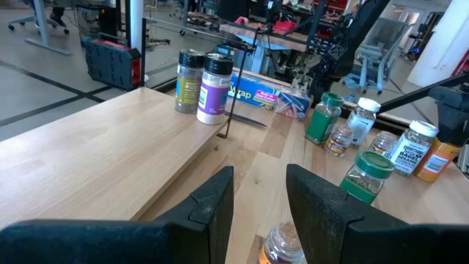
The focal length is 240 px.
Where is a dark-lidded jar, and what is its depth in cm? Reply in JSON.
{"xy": [326, 114], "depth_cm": 48.2}
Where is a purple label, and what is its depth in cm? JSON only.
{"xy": [212, 99], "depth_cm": 38.8}
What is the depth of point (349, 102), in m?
0.798
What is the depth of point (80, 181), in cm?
25.0
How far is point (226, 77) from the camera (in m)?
0.383
